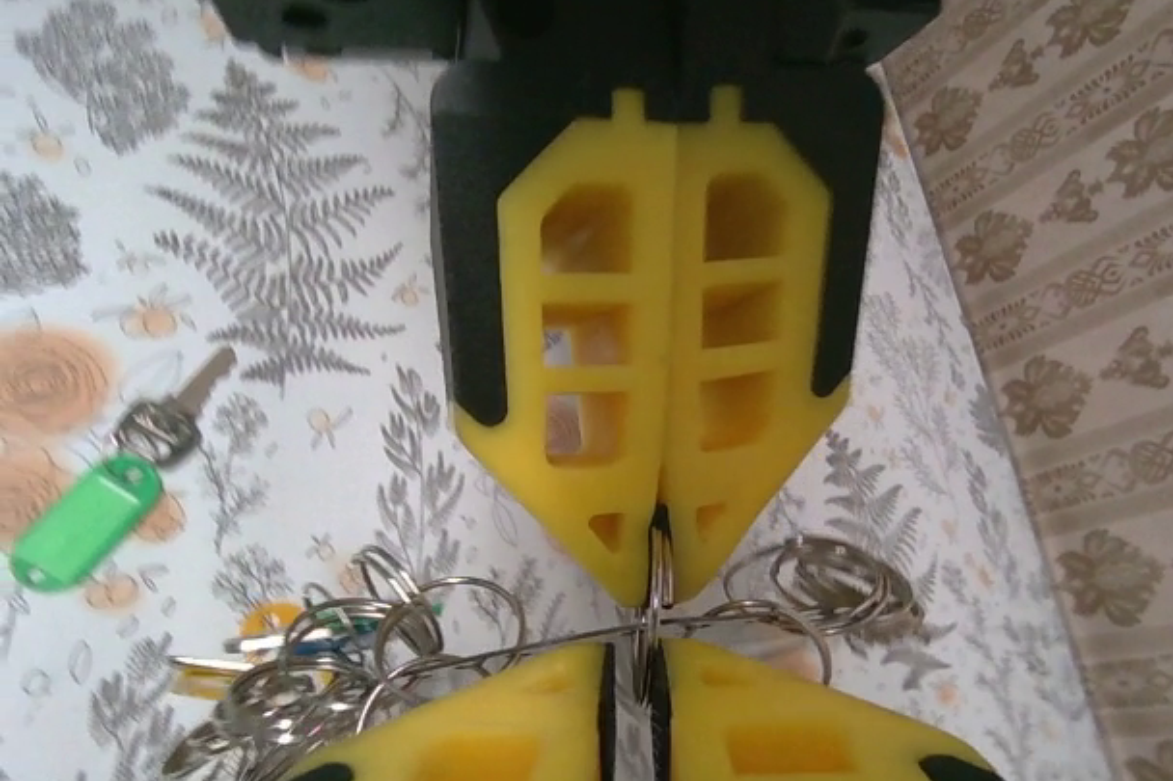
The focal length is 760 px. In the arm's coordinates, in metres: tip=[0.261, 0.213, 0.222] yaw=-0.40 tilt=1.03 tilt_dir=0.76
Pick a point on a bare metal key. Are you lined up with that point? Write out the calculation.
Bare metal key: pixel (157, 430)
Where the gripper would land if lowered straight down: (277, 741)
Gap right in the image ~ -0.058 m
Gap up in the image ~ 0.099 m
Image right, in the arm's axes = (cos(yaw), sin(yaw)) = (cos(-0.40), sin(-0.40)) = (0.921, -0.389)
Image up, in the arm's axes = (-sin(yaw), cos(yaw)) = (0.389, 0.921)
Move = gap right * image right + gap up * image up = -0.058 * (0.921, -0.389) + 0.099 * (0.389, 0.921) = (-0.015, 0.114) m
Target = tip + move = (0.261, 0.213) + (-0.015, 0.114) = (0.246, 0.327) m
Distance to move = sqrt((-0.015)**2 + 0.114**2) = 0.115 m
Lined up (within 0.02 m)? 0.115 >= 0.02, so no
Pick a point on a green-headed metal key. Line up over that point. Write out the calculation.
Green-headed metal key: pixel (91, 517)
Where the gripper would land if lowered straight down: (277, 741)
Gap right in the image ~ -0.070 m
Gap up in the image ~ 0.065 m
Image right, in the arm's axes = (cos(yaw), sin(yaw)) = (cos(-0.40), sin(-0.40)) = (0.921, -0.389)
Image up, in the arm's axes = (-sin(yaw), cos(yaw)) = (0.389, 0.921)
Move = gap right * image right + gap up * image up = -0.070 * (0.921, -0.389) + 0.065 * (0.389, 0.921) = (-0.039, 0.087) m
Target = tip + move = (0.261, 0.213) + (-0.039, 0.087) = (0.222, 0.300) m
Distance to move = sqrt((-0.039)**2 + 0.087**2) = 0.095 m
Lined up to begin with (within 0.02 m)? 0.095 >= 0.02, so no
